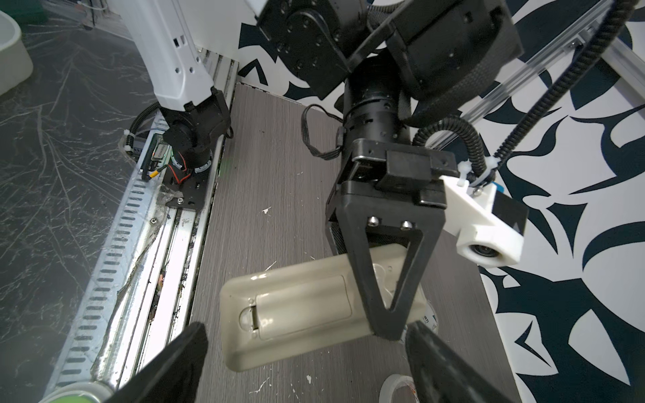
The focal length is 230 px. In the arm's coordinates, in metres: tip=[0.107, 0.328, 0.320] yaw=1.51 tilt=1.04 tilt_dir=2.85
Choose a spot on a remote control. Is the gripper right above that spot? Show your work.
Remote control: at (296, 306)
Going straight down, the gripper lands at: (278, 336)
Gap right in the picture ≈ 0.009 m
Gap up in the picture ≈ 0.015 m
Picture right, in the arm's axes = (cos(yaw), sin(yaw)) = (cos(1.51), sin(1.51)) = (0.061, 0.998)
Picture up, in the arm's axes = (-sin(yaw), cos(yaw)) = (-0.998, 0.061)
Move = gap right · picture right + gap up · picture up = 0.009 · (0.061, 0.998) + 0.015 · (-0.998, 0.061) = (-0.014, 0.010) m
New position = tip + move = (0.107, 0.328) + (-0.014, 0.010) = (0.093, 0.338) m
Length of the move = √((-0.014)² + 0.010²) = 0.017 m
Lined up (within 0.02 m)? 0.017 < 0.02, so yes
